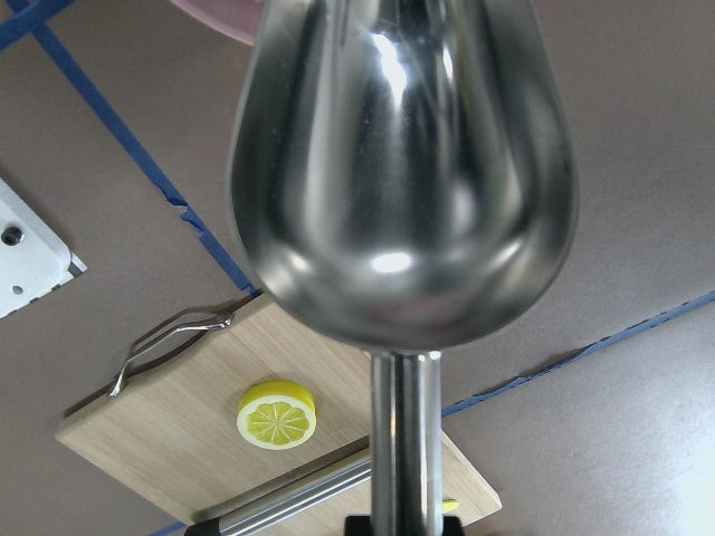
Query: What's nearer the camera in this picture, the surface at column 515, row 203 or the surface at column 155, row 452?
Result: The surface at column 515, row 203.
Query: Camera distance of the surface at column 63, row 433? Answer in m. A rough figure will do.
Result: 0.40 meters.
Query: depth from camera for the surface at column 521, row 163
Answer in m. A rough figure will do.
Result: 0.10 meters.
